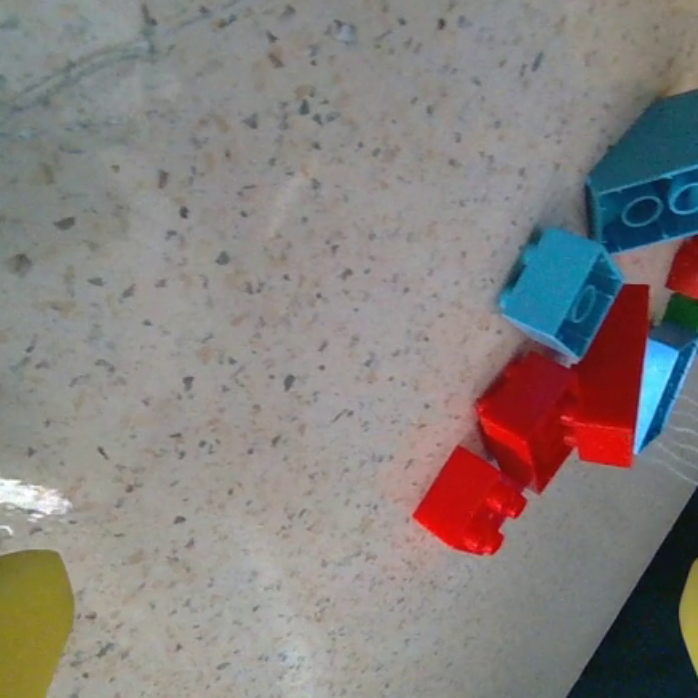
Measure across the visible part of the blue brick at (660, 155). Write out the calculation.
True span ≈ 4.6 cm
Opposite edges: (649, 108), (681, 236)
Span in the image = sqrt((681 - 649)^2 + (236 - 108)^2) = 132 px
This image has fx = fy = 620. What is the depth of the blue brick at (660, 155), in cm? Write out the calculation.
Distance from the camera = focal length * true span / span in the image = 620 * 4.6 / 132 = 21.6 cm
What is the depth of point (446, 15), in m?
0.132
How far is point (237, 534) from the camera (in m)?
0.158
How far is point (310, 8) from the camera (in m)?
0.109
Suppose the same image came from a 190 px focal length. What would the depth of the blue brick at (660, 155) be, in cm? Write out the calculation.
Distance from the camera = focal length * true span / span in the image = 190 * 4.6 / 132 = 6.6 cm
